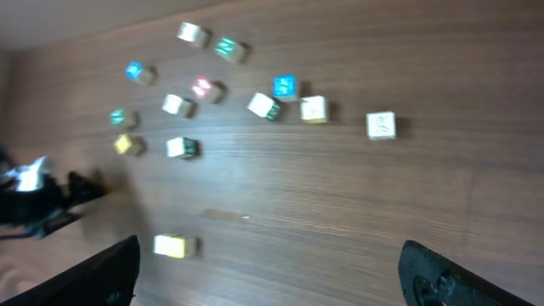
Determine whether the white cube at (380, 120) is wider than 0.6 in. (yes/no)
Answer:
Yes.
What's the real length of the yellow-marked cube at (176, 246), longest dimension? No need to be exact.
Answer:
Roughly 3 in.
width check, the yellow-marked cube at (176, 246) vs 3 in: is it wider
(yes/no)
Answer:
No.
